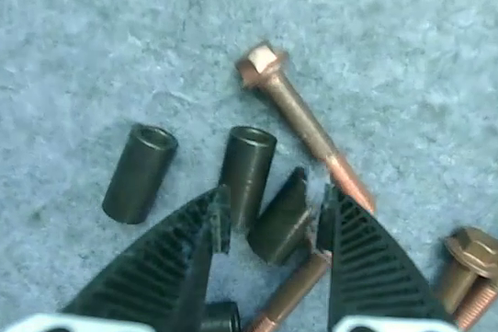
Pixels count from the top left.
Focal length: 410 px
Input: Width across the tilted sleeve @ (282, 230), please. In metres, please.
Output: Just about 0.017m.
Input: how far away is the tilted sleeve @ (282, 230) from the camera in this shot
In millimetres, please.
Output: Depth: 151mm.
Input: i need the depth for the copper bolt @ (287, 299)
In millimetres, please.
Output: It's roughly 164mm from the lens.
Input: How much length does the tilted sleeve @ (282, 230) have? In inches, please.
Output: I'd say 1.2in.
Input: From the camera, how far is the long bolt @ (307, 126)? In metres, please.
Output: The long bolt @ (307, 126) sits about 0.147m away.
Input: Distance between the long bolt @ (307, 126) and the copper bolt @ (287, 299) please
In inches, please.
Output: It's about 2.8in.
